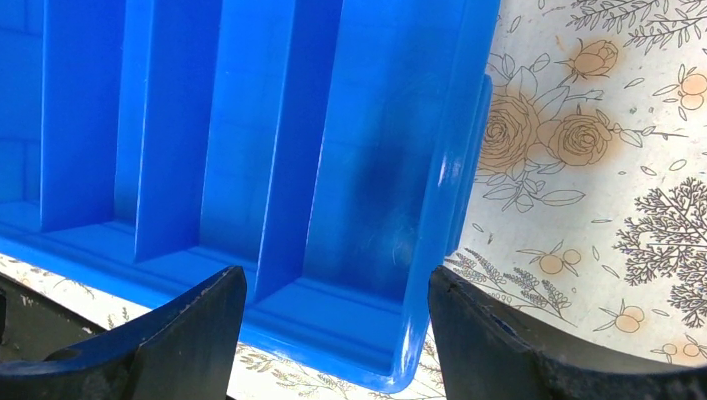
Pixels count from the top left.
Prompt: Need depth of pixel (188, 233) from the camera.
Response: 28.4 cm

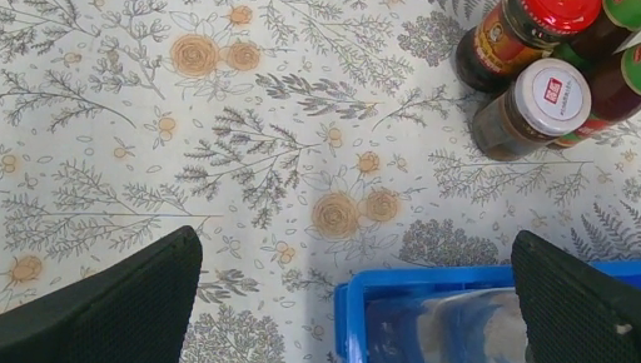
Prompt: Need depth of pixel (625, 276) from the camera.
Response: 40.1 cm

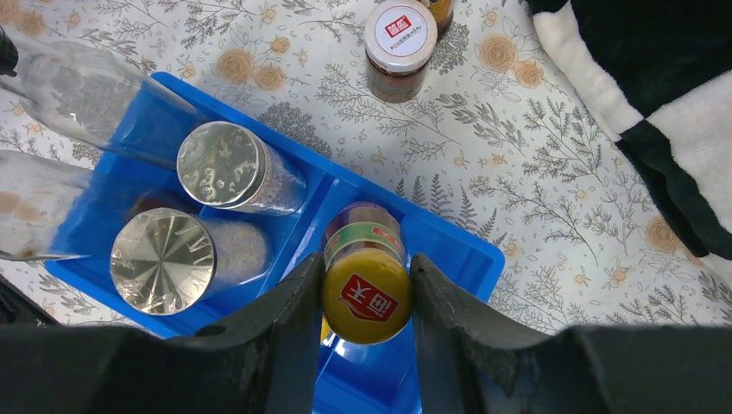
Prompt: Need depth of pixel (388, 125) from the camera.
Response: 40.4 cm

